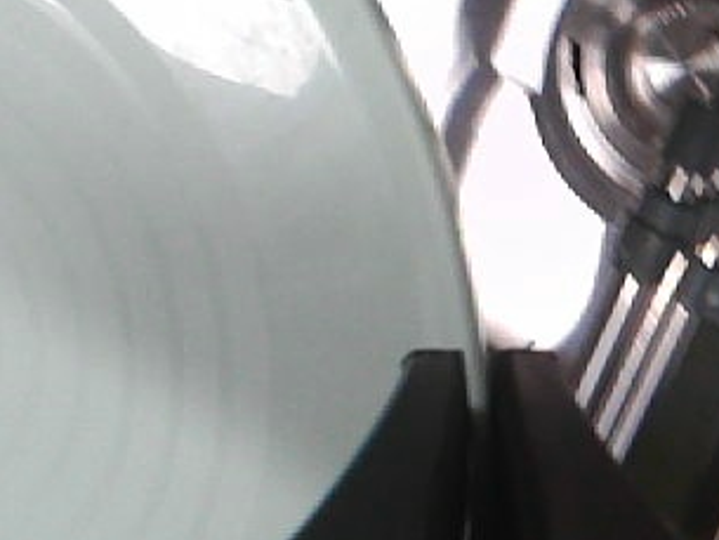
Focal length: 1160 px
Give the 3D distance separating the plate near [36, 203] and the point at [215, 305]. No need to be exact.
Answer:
28 millimeters
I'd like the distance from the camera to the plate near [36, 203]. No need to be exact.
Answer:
153 millimeters
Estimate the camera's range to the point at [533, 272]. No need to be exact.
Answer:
456 millimeters
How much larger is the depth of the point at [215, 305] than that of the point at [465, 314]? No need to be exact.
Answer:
22 millimeters
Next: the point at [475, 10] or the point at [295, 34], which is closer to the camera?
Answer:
The point at [295, 34]
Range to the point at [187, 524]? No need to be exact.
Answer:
151 millimeters
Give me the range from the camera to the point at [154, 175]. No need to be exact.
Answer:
146 millimeters
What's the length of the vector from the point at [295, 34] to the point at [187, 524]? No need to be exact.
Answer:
62 millimeters
